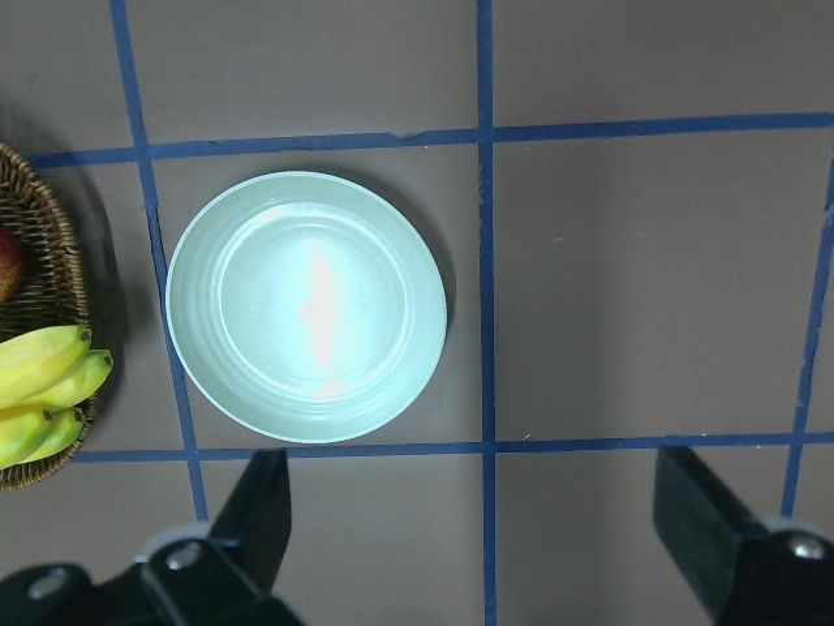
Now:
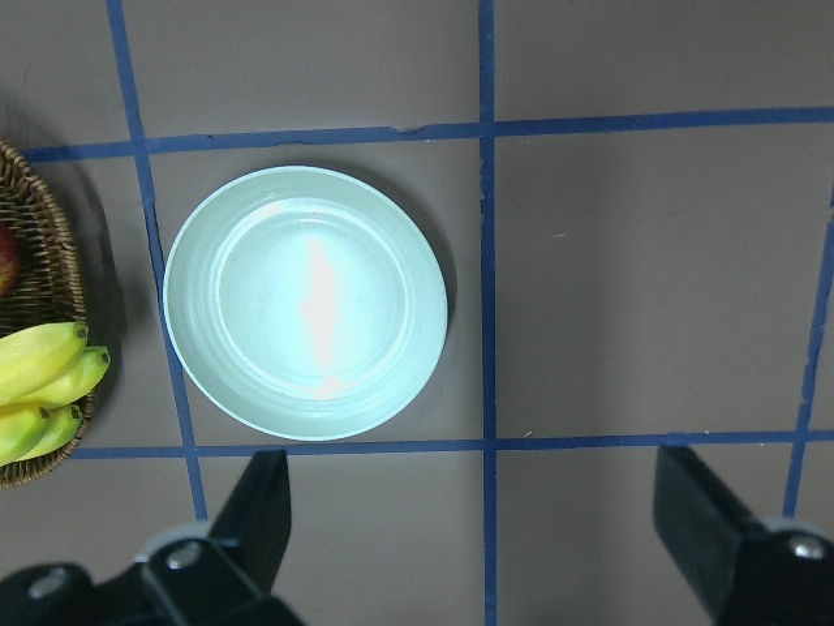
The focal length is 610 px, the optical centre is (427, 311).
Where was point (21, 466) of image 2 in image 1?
[24, 468]
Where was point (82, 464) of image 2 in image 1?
[84, 467]
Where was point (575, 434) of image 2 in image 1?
[573, 437]
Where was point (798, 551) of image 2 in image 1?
on the gripper
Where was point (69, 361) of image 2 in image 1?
[73, 364]
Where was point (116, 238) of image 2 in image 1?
[119, 242]
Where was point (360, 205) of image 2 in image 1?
[360, 210]
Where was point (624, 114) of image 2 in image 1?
[621, 119]
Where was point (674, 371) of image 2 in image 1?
[671, 373]
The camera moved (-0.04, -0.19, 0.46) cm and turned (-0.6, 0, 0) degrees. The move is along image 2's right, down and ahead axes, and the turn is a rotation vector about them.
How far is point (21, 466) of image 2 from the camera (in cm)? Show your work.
Match in image 1: (24, 468)
Lens distortion: small
With the camera's turn undone = (24, 468) rotated by (0.6, 0, 0) degrees = (25, 461)
Disparity in y = 461 - 466 = -5 px, too small to triangulate
Depth ~ 46.1 cm
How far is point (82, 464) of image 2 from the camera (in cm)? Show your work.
Match in image 1: (84, 467)
Lens distortion: small
With the camera's turn undone = (84, 467) rotated by (0.6, 0, 0) degrees = (85, 460)
Disparity in y = 460 - 464 = -4 px, too small to triangulate
Depth ~ 49.6 cm
